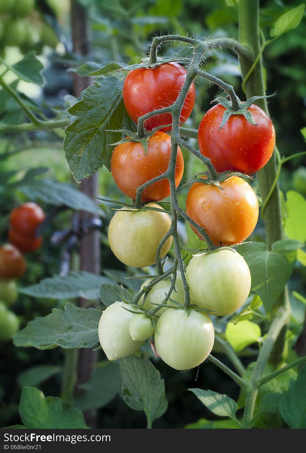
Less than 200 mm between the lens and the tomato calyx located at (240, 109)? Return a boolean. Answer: false
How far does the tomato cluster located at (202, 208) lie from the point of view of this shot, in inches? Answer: 14.7
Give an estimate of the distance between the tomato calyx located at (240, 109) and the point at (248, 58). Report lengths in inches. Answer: 3.2
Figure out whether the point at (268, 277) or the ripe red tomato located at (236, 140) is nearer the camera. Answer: ripe red tomato located at (236, 140)
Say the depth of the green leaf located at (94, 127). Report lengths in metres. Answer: 0.407
